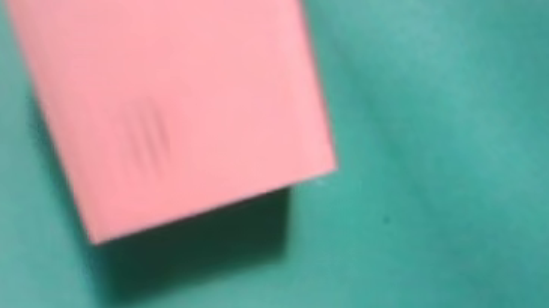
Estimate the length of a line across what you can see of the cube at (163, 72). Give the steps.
True size ≈ 3.0 cm
Edge pixels: (42, 107), (306, 32)
Size in pixels = √((306 - 42)² + (107 - 32)²) = 274 px
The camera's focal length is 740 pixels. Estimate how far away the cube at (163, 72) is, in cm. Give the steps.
Depth = focal length × true size / size in pixels = 740 × 3.0 / 274 = 8.1 cm
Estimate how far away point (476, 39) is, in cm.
11.7
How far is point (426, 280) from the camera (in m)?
0.13
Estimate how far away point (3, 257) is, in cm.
11.2
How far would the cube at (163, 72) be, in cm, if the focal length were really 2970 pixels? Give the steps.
Depth = focal length × true size / size in pixels = 2970 × 3.0 / 274 = 32.5 cm
